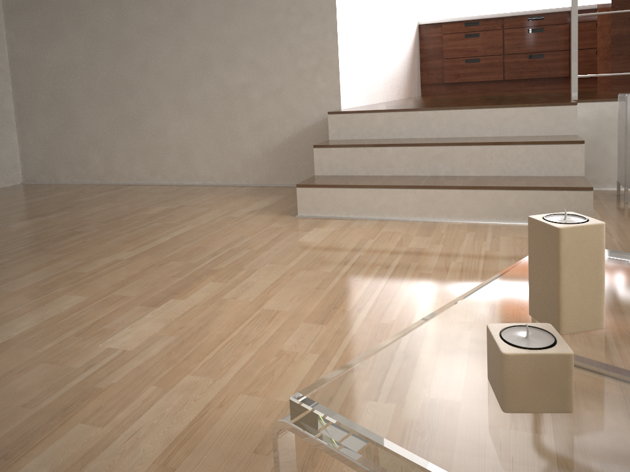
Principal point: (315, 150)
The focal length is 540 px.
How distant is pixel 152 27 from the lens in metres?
3.46

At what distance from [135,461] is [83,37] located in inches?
131

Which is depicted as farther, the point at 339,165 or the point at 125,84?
the point at 125,84

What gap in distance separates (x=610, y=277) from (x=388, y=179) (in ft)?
5.21

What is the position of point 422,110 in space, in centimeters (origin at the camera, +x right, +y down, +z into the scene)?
(54, -20, 270)

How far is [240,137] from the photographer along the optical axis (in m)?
3.34

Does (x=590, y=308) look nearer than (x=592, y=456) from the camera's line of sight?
No

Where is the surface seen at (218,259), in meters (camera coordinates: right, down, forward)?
(-0.34, 0.38, 1.88)

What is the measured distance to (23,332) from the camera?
1.36 meters

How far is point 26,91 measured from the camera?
12.8 feet

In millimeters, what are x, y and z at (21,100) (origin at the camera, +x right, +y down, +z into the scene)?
(-2133, -359, 3911)

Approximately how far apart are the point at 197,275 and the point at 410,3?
14.1 feet

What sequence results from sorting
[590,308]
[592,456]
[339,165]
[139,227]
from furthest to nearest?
[339,165] → [139,227] → [590,308] → [592,456]

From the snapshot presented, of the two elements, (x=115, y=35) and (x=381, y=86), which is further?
(x=381, y=86)

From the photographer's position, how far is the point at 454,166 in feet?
7.99

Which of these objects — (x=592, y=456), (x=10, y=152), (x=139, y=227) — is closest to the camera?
(x=592, y=456)

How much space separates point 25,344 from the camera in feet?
4.22

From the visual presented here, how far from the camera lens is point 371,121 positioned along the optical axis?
110 inches

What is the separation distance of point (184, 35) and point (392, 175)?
1683 mm

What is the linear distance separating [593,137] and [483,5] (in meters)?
3.84

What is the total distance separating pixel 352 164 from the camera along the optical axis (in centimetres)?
260

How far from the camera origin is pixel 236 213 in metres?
2.59

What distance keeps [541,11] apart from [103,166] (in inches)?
170
